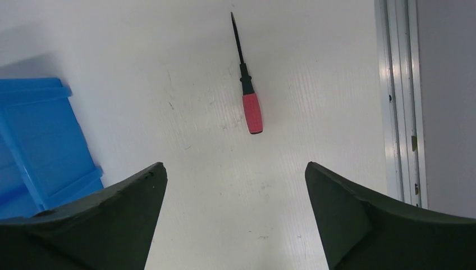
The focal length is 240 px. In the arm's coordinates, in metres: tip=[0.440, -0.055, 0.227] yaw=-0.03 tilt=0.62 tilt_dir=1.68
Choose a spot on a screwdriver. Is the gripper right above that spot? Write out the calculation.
Screwdriver: at (250, 98)
Where the gripper would land: (252, 113)
Gap right in the picture ≈ -0.002 m
Gap up in the picture ≈ 0.021 m
Picture right, in the arm's axes = (cos(yaw), sin(yaw)) = (cos(-0.03), sin(-0.03)) = (1.000, -0.030)
Picture up, in the arm's axes = (-sin(yaw), cos(yaw)) = (0.030, 1.000)
Move = gap right × picture right + gap up × picture up = -0.002 × (1.000, -0.030) + 0.021 × (0.030, 1.000) = (-0.001, 0.021) m
New position = tip + move = (0.440, -0.055) + (-0.001, 0.021) = (0.439, -0.034) m
Distance to move = √((-0.001)² + 0.021²) = 0.021 m
Lined up (within 0.02 m)? 0.021 ≥ 0.02, so no
